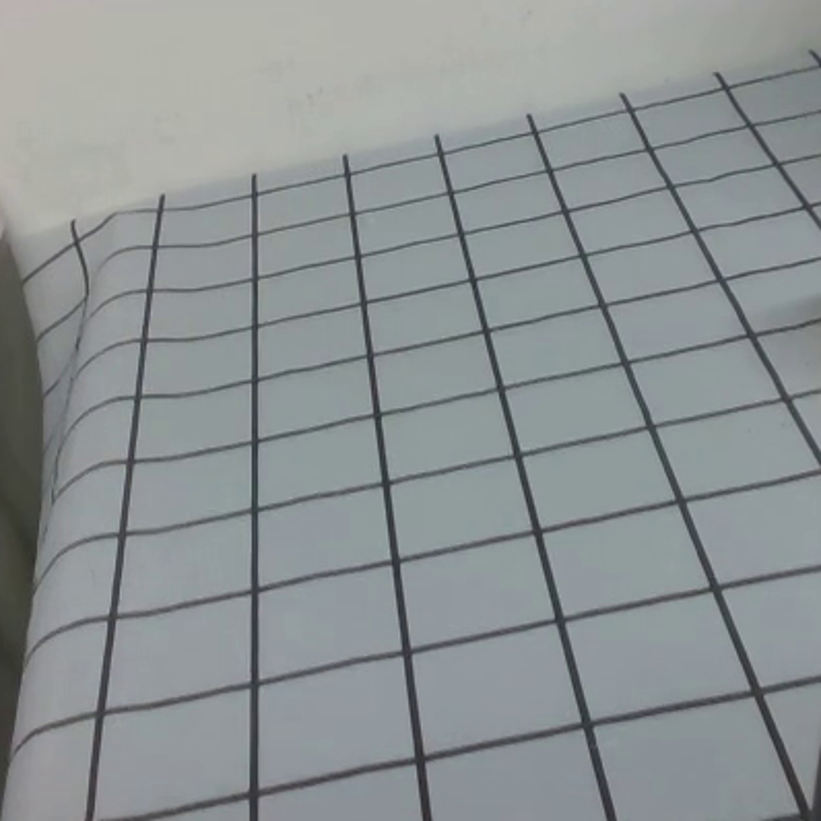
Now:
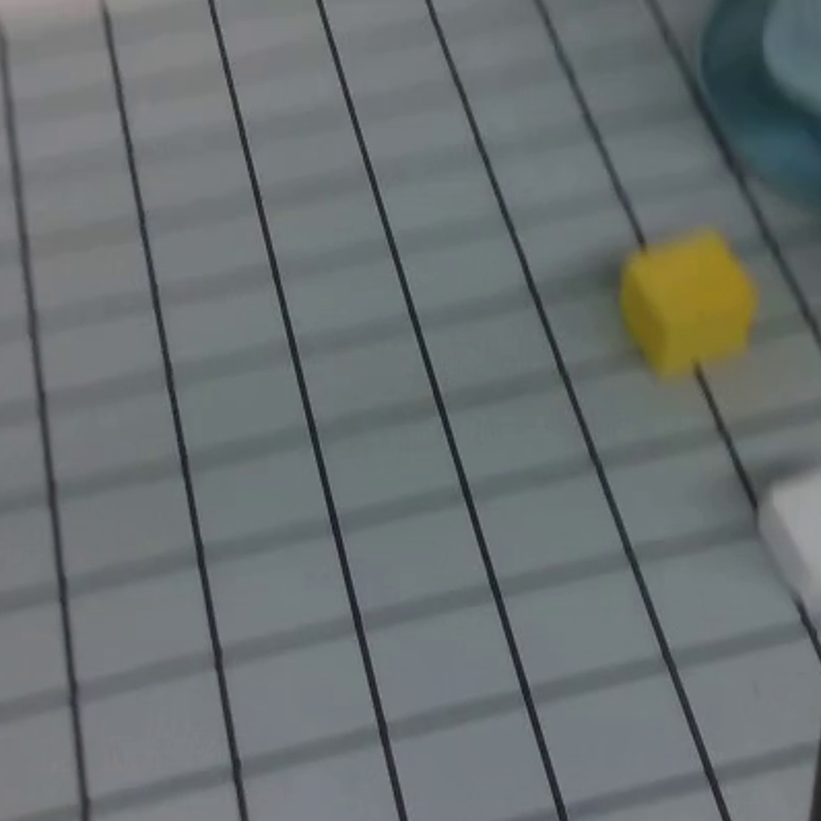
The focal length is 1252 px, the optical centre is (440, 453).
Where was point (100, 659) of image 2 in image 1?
[284, 643]
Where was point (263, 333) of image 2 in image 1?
[471, 379]
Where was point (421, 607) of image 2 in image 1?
[628, 597]
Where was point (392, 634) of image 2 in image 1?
[595, 622]
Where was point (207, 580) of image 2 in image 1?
[400, 576]
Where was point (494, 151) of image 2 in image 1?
[707, 234]
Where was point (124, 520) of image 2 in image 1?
[322, 529]
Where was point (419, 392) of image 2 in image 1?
[629, 418]
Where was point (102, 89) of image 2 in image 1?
[338, 220]
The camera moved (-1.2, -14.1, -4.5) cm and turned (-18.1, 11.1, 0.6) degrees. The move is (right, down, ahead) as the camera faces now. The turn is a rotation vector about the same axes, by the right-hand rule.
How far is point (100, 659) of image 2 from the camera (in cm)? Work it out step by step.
Match in image 1: (284, 643)
Lens distortion: small
Corrected for the turn = (284, 643) rotated by (18.1, -11.1, -0.6) degrees = (26, 245)
Parallax in y = 245 - 659 = -414 px
Pixels from centre = 245 - 453 = -208 px
Depth = (focal length * move down - pixels from centre * move ahead) / parallax = (1252 * (-14.1) - (-208) * (-4.5)) / (-414) = (-17653.2 - 936) / (-414) = -18589.2 / (-414) = 44.9 cm
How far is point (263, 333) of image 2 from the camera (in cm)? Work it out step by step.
Match in image 1: (471, 379)
Lens distortion: small
Corrected for the turn = (471, 379) rotated by (18.1, -11.1, -0.6) degrees = (214, -44)
Parallax in y = -44 - 333 = -377 px
Pixels from centre = -44 - 453 = -497 px
Depth = (focal length * move down - pixels from centre * move ahead) / parallax = (1252 * (-14.1) - (-497) * (-4.5)) / (-377) = (-17653.2 - 2236.5) / (-377) = -19889.7 / (-377) = 52.8 cm
